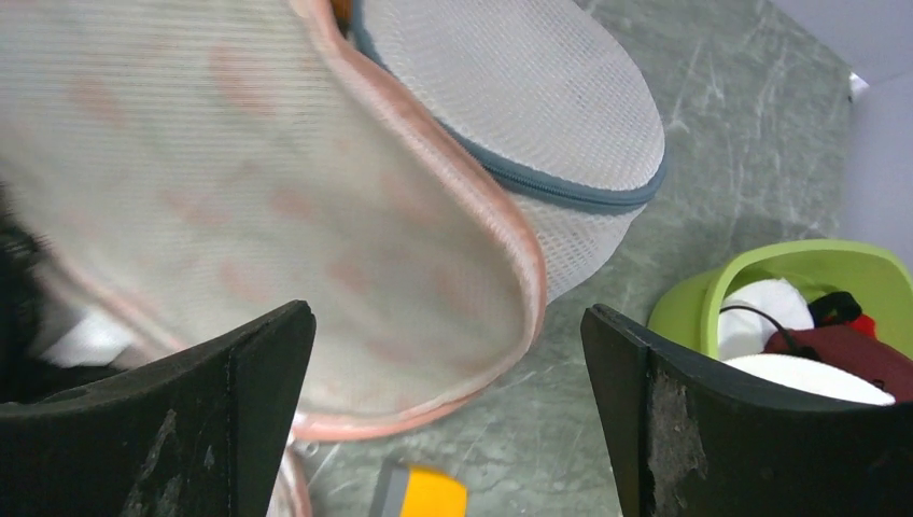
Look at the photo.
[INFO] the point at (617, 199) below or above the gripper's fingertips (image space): above
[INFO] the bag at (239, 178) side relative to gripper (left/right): left
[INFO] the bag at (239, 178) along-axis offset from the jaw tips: 2.8 inches
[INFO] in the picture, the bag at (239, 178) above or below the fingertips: above
